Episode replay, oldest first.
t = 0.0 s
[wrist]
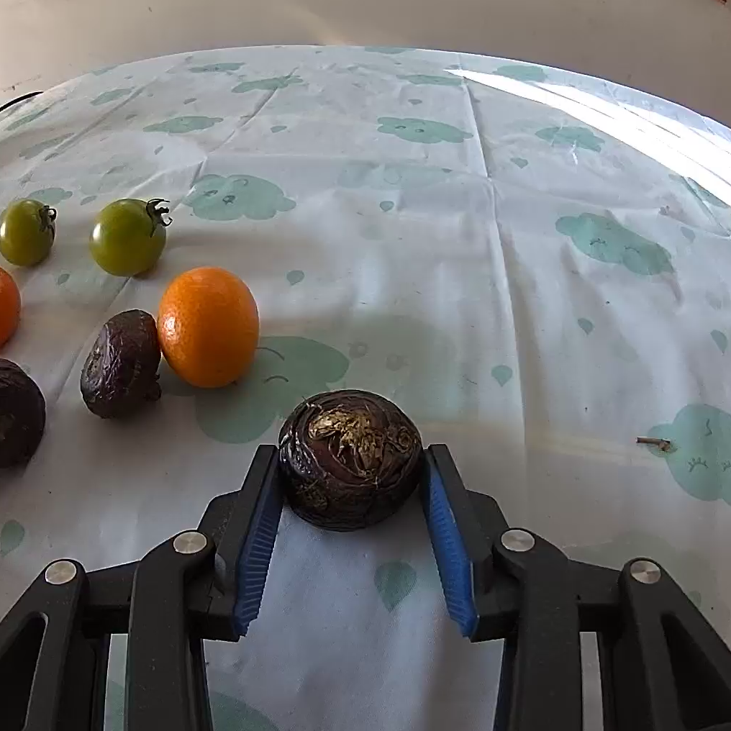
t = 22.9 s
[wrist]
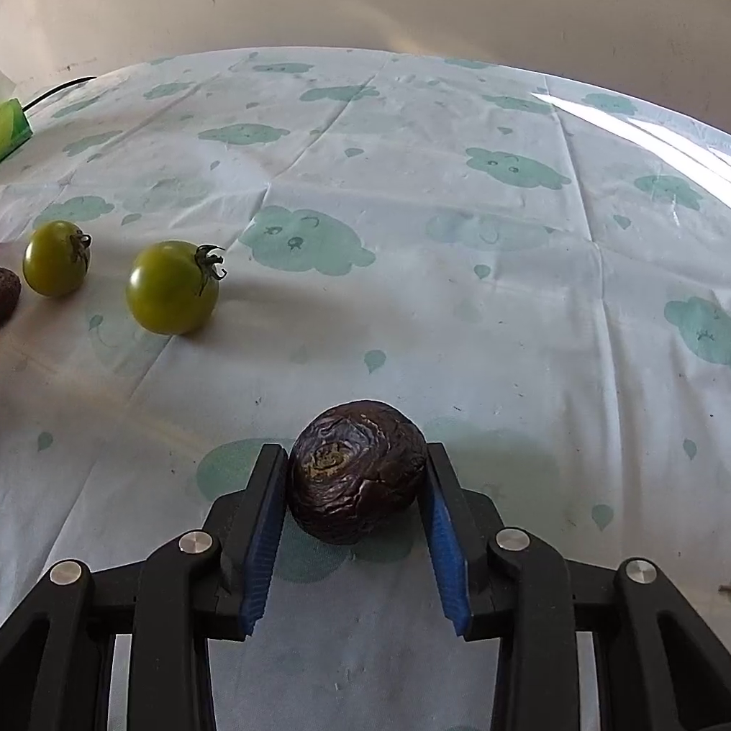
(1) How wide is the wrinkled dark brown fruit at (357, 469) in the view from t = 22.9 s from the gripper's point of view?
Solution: approximately 0.039 metres
